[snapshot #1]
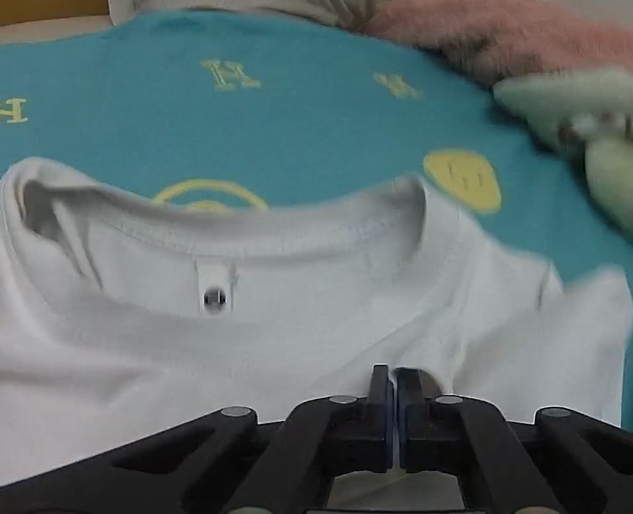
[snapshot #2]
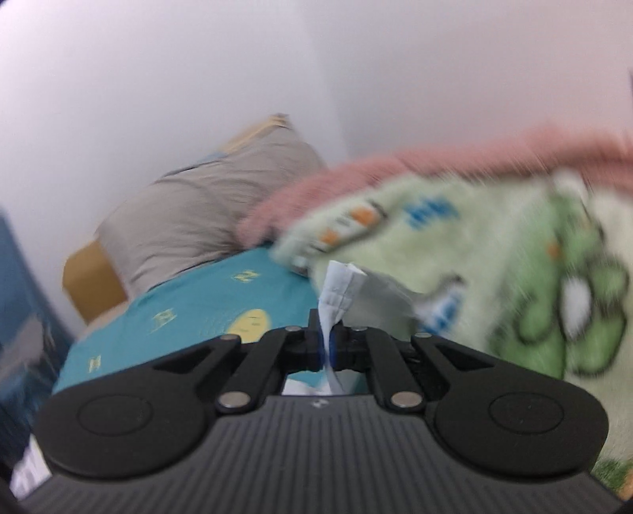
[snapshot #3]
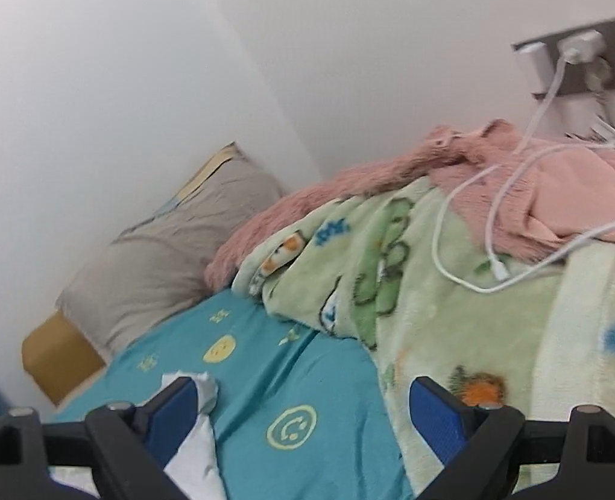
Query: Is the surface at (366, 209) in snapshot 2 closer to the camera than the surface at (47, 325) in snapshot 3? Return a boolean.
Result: true
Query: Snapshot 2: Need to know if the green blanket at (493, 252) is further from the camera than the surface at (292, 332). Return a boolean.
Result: true
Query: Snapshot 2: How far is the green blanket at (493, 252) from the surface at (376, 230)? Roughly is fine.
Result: 17 cm
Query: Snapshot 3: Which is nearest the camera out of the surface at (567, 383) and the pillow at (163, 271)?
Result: the surface at (567, 383)
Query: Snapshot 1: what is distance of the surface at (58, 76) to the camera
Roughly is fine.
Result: 37 cm
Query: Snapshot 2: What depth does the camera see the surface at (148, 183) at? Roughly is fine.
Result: 81 cm
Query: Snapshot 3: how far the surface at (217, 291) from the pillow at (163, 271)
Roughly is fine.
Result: 15 cm
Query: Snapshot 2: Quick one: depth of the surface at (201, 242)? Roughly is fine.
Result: 69 cm
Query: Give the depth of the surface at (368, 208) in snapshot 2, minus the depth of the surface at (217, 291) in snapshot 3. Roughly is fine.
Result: -70 cm
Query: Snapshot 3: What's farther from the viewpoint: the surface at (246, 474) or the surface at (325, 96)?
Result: the surface at (325, 96)
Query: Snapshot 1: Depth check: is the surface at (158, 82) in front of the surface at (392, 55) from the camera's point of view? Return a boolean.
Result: true
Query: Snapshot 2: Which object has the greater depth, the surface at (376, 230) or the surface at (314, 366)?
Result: the surface at (376, 230)
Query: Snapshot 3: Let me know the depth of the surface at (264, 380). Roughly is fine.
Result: 63 cm
